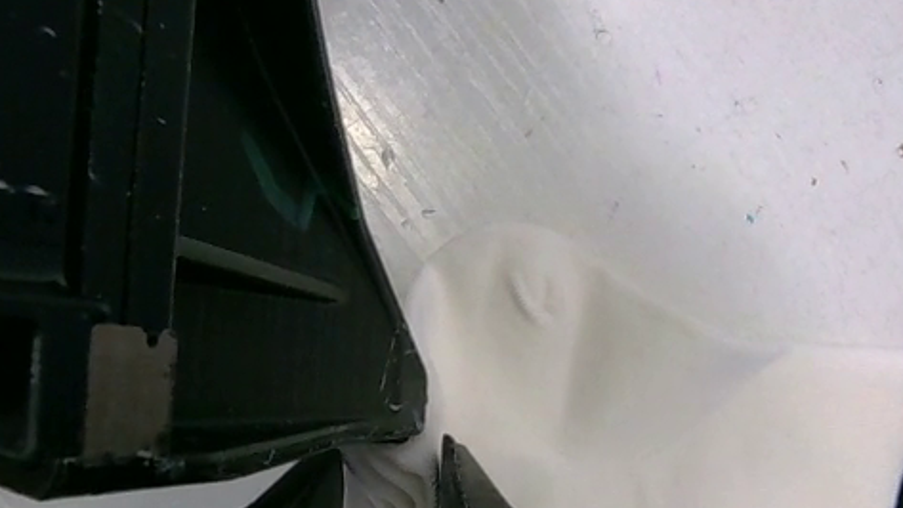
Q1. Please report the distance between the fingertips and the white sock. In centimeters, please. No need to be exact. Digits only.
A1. 7

